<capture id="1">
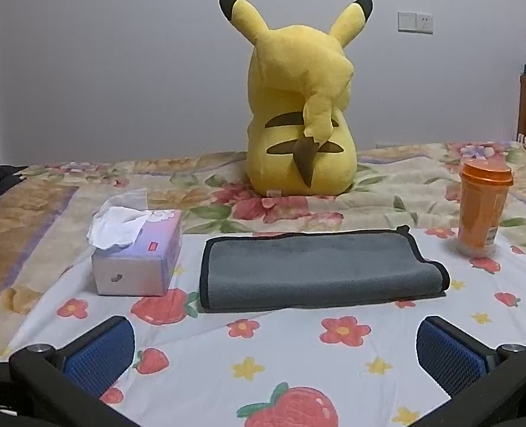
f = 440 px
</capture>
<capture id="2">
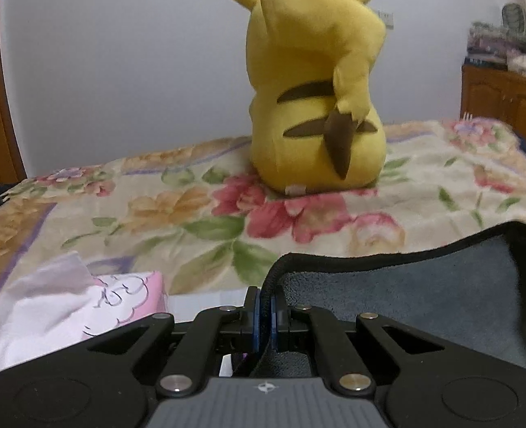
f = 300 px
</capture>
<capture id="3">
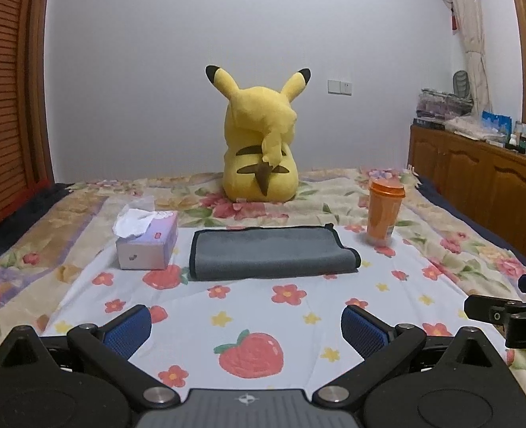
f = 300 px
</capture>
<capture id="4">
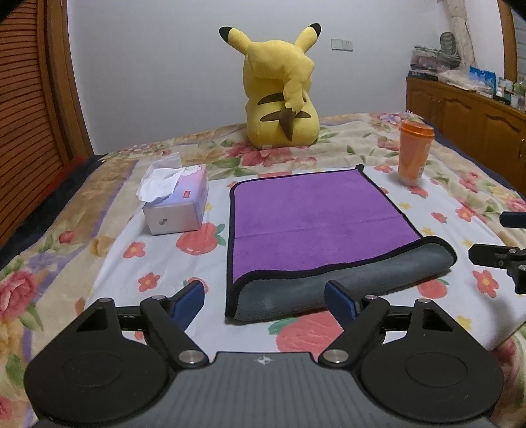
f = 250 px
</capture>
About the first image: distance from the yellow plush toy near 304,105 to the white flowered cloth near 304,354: 0.52 meters
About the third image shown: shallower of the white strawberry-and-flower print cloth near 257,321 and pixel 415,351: pixel 415,351
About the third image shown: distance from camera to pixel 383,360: 0.07 meters
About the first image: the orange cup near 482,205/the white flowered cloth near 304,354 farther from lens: the orange cup
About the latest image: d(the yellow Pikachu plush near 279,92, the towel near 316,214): 0.44 meters
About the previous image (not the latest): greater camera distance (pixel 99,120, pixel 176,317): pixel 99,120
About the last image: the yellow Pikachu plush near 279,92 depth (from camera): 0.62 meters
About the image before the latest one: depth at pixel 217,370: 0.29 meters
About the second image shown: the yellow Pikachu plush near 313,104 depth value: 0.41 meters
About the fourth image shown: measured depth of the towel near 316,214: 0.38 meters
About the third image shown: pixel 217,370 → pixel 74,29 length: 2.05 meters
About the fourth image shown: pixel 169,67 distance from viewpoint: 1.25 meters
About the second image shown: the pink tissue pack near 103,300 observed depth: 0.17 meters
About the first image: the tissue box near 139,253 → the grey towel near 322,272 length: 0.21 meters
